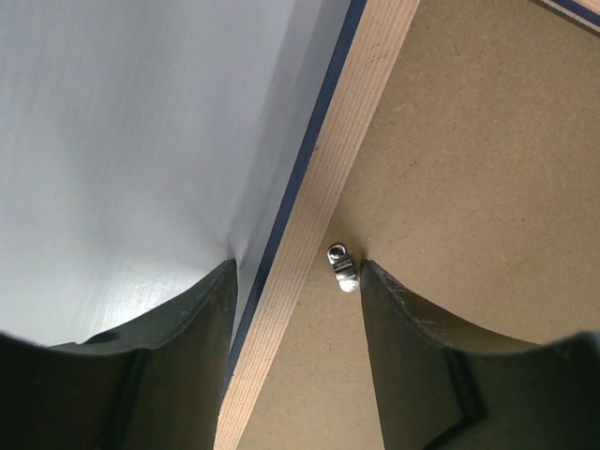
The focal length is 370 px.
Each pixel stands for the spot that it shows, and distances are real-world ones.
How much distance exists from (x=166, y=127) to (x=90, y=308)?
0.264 ft

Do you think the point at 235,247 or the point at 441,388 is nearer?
the point at 441,388

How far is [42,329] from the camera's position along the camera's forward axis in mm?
143

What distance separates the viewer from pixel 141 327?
81mm

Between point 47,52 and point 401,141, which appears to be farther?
point 401,141

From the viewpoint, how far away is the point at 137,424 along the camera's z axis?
2.42 inches

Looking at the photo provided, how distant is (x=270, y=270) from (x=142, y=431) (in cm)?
7.8

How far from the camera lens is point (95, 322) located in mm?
146

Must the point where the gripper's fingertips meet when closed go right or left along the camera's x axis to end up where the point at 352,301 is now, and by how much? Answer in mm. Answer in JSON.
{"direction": "right", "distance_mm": 26}

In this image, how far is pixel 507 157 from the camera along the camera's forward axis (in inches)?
5.47

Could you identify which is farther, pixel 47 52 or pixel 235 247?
pixel 235 247

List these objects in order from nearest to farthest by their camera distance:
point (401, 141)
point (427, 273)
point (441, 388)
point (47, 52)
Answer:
point (441, 388)
point (47, 52)
point (401, 141)
point (427, 273)

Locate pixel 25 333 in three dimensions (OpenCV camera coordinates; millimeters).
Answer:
(-109, 44, 143)

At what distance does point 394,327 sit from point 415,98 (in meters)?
0.079

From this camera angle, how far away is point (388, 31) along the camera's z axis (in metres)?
0.111

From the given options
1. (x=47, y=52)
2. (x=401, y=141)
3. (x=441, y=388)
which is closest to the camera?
(x=441, y=388)

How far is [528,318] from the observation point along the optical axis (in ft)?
0.575

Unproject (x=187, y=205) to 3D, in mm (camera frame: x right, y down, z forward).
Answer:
(-40, -7, 132)

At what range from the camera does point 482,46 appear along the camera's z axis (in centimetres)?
12.2

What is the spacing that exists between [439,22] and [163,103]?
0.094 m

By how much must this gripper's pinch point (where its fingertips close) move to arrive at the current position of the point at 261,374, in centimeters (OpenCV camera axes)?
(-1.4, 4.8, 0.7)

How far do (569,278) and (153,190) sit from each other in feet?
0.626

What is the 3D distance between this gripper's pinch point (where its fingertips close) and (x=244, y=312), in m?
0.028

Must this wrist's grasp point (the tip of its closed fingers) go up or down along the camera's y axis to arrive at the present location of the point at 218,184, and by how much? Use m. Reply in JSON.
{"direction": "up", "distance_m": 0.032}

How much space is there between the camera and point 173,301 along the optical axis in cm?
10.0

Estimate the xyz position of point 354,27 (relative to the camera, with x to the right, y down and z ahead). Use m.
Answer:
(0.018, -0.060, 0.110)

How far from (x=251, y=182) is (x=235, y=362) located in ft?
0.255
